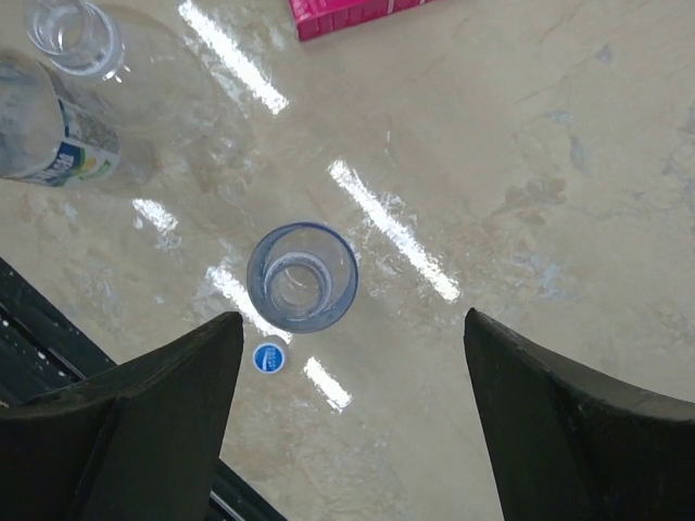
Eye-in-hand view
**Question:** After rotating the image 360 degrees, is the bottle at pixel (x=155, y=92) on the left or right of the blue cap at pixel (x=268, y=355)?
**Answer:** left

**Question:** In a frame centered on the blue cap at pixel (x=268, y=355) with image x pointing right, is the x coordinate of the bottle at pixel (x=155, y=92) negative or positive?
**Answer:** negative

